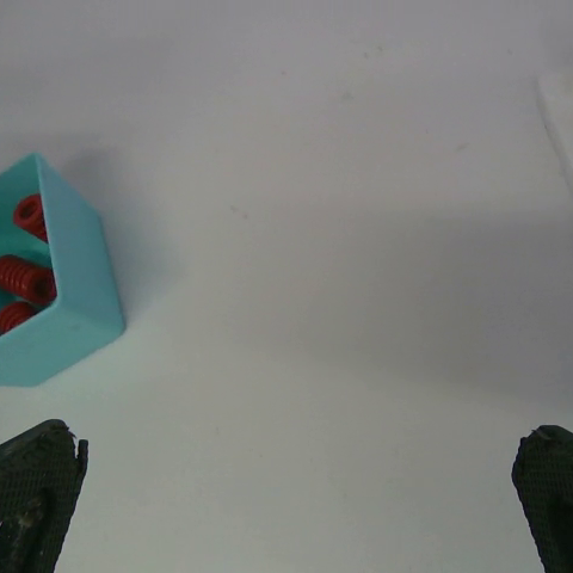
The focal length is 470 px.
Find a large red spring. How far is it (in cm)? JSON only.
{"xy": [16, 275], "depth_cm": 35.6}
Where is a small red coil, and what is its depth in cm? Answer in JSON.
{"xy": [20, 310], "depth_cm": 34.4}
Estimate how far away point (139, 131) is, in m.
0.424
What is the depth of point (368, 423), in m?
0.261
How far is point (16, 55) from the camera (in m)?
0.557
